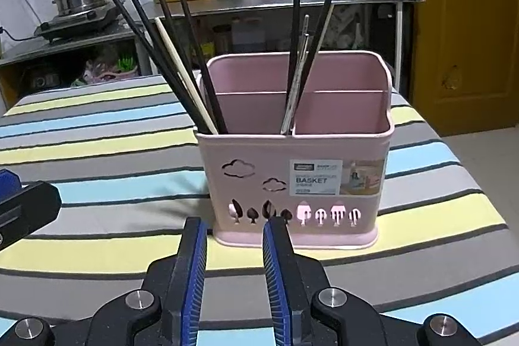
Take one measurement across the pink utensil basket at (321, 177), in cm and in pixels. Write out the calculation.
Real size ~ 13.6 cm
Opposite edges: (200, 149), (388, 149)
Size in pixels = 388 - 200 = 188 px
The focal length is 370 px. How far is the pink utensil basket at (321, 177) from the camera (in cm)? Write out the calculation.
Distance from the camera = focal length * real size / size in pixels = 370 * 13.6 / 188 = 26.8 cm
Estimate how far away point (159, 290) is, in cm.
8.4
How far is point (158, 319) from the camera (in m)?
0.073
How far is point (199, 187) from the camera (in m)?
0.389
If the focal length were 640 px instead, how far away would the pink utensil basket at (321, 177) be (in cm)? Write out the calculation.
Distance from the camera = focal length * real size / size in pixels = 640 * 13.6 / 188 = 46.3 cm
